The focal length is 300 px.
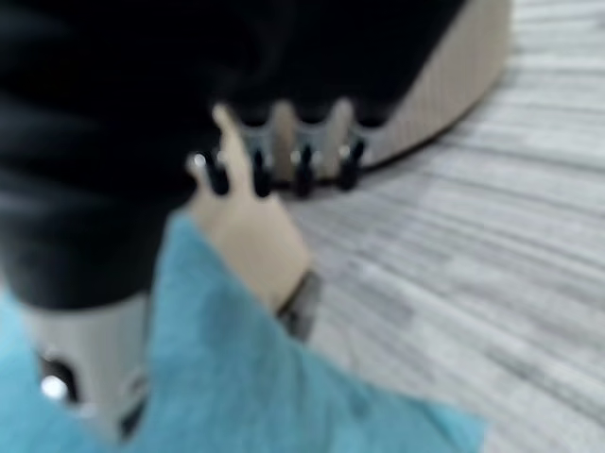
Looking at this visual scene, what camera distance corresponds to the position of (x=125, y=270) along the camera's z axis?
64mm

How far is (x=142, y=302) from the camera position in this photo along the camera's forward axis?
0.07 m

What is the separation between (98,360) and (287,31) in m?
0.08

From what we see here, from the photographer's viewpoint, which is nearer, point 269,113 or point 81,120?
point 81,120

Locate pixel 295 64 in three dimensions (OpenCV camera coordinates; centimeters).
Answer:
(0.2, -4.1, 7.0)

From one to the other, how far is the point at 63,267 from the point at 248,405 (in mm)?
154

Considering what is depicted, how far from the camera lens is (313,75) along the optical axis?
0.241ft

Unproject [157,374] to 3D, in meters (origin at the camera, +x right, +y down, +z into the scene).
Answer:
(-0.073, 0.074, 0.167)

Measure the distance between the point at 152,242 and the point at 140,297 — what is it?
1.5 cm

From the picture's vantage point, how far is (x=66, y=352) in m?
0.07

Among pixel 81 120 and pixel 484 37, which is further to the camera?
pixel 484 37

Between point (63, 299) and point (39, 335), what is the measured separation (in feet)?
0.04

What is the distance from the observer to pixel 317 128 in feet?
0.43

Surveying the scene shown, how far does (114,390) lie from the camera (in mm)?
74

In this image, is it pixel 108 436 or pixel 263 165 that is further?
pixel 263 165

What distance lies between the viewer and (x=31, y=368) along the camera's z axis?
0.14 meters

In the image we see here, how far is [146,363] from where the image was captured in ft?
0.27
